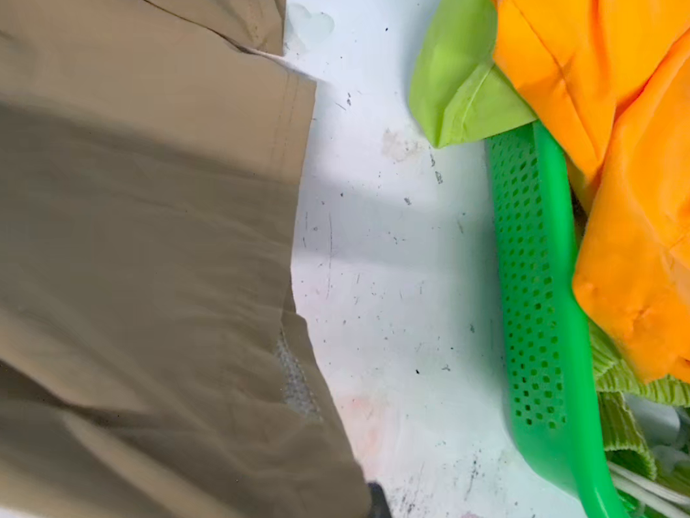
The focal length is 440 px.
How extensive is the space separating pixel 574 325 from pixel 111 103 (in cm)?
26.1

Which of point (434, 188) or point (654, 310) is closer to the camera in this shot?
point (654, 310)

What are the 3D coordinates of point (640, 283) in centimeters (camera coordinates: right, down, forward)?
(13.1, 1.0, 19.4)

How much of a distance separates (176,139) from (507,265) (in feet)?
0.69

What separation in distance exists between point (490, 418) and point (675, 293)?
0.13 meters

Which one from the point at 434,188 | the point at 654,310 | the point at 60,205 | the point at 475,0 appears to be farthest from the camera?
the point at 434,188

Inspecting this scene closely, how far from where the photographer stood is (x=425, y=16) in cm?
33.7

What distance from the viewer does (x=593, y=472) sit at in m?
0.18

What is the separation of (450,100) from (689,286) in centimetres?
15.5

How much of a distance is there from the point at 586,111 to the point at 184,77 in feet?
0.71

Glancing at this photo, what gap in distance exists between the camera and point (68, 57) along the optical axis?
0.775 feet

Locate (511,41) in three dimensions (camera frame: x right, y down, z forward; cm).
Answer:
(8.0, -9.7, 20.7)

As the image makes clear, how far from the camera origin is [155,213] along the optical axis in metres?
0.23

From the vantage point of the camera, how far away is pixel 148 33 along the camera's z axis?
0.25 m

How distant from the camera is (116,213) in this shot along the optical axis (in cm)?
22.1

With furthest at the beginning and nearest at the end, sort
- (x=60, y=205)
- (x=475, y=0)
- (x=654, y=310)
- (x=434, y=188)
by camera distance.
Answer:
(x=434, y=188), (x=475, y=0), (x=60, y=205), (x=654, y=310)

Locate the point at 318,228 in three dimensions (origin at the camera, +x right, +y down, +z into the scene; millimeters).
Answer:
(-16, -18, 271)

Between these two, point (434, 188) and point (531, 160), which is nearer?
point (531, 160)

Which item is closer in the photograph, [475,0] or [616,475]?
[616,475]

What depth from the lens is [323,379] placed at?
245mm

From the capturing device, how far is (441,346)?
0.28 meters

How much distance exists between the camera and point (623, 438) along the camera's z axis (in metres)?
0.21

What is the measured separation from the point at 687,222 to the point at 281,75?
9.60 inches
